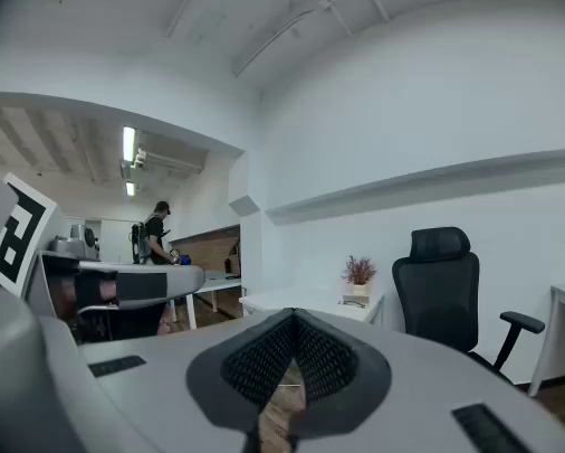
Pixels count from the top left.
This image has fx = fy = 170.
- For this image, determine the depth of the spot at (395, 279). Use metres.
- 0.75 metres
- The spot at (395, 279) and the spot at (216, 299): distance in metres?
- 2.94 metres
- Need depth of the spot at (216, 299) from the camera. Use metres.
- 2.84 metres
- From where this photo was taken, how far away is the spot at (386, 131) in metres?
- 0.87 metres
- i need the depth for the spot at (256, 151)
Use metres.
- 1.70 metres
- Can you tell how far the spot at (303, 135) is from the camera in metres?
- 1.37 metres
